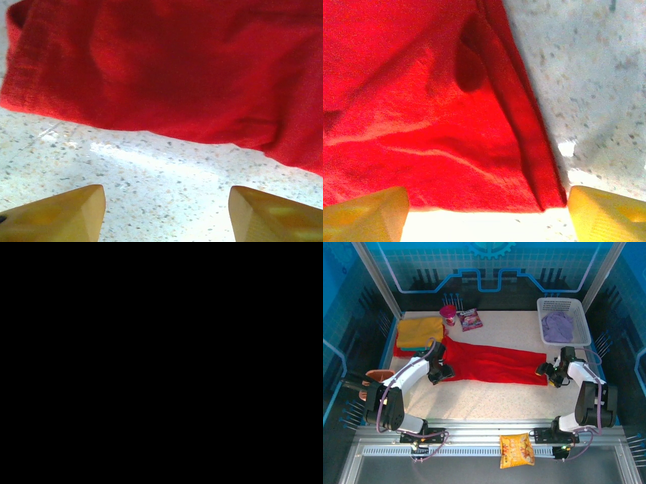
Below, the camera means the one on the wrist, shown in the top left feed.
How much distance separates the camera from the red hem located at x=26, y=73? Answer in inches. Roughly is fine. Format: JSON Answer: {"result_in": 4}
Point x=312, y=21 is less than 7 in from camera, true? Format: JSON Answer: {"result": true}
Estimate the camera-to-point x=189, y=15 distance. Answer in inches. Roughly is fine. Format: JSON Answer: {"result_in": 4}
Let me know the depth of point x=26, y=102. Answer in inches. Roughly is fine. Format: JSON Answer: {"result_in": 4}
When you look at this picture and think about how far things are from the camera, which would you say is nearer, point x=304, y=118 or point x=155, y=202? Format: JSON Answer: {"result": "point x=304, y=118"}
